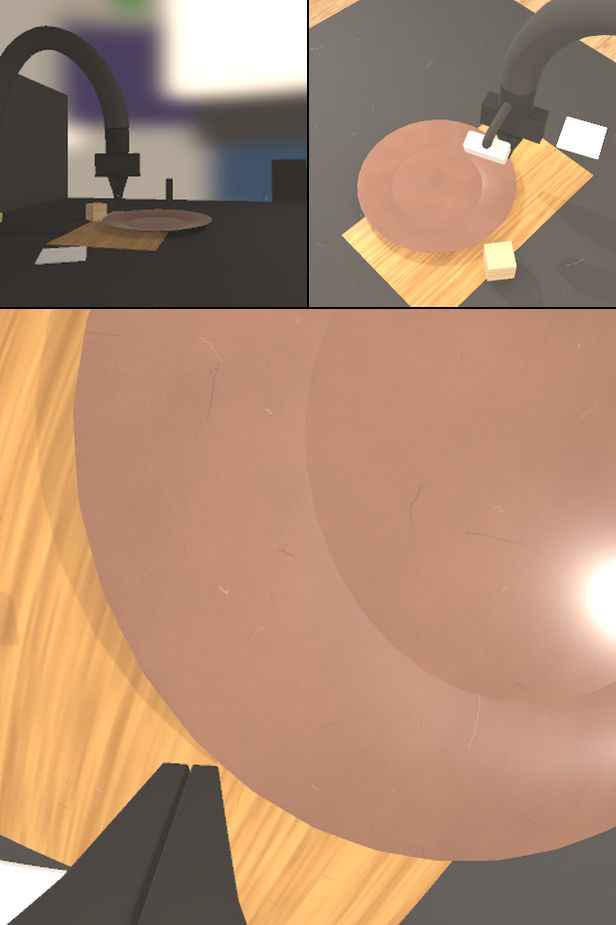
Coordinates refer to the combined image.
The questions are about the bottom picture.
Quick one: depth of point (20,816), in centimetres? 15.6 centimetres
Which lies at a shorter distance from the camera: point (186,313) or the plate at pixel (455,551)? point (186,313)
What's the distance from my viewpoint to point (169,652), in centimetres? 12.3 centimetres
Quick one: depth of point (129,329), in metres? 0.099 metres
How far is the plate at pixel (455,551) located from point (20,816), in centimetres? 17.7 centimetres
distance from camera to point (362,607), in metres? 0.133 metres
